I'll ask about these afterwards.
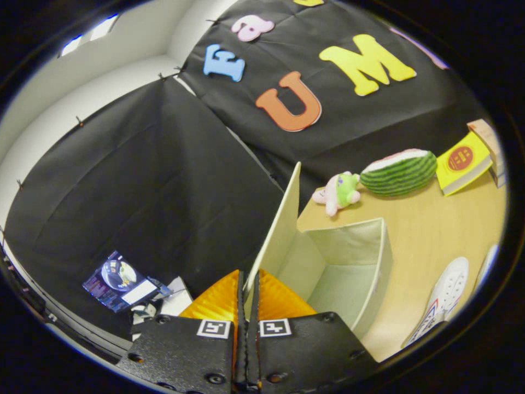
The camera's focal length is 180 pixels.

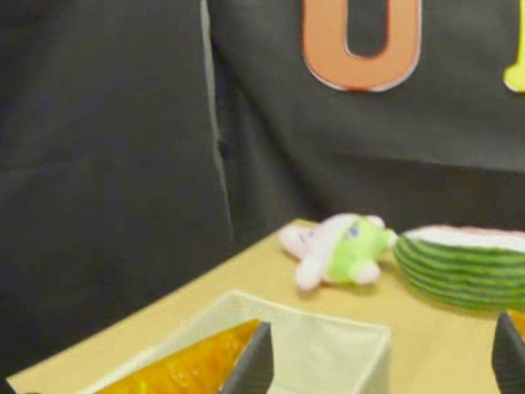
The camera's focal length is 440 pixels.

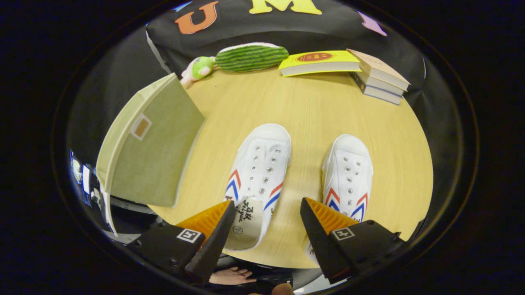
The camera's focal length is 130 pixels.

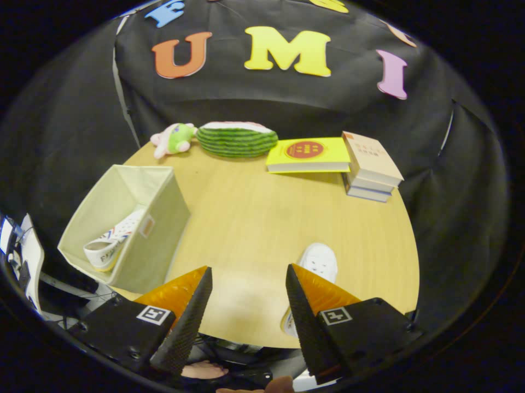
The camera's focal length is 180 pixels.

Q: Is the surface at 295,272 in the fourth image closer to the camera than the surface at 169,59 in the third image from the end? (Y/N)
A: Y
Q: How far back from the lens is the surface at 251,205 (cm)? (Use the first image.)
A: 101.4 centimetres
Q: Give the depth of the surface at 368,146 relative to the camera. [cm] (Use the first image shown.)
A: 65.5 centimetres
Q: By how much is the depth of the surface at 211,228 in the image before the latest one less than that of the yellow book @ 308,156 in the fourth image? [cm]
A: 45.3 centimetres
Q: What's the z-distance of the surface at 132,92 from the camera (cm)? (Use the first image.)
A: 68.3 centimetres
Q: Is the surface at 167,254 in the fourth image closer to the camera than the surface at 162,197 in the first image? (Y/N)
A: Y
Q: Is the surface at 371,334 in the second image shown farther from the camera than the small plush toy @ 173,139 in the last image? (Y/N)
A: N
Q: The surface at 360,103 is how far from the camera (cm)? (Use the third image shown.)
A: 28.4 centimetres
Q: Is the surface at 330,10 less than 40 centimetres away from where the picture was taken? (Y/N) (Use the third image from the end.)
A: N
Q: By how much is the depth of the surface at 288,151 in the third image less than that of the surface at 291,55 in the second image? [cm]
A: 75.7 centimetres
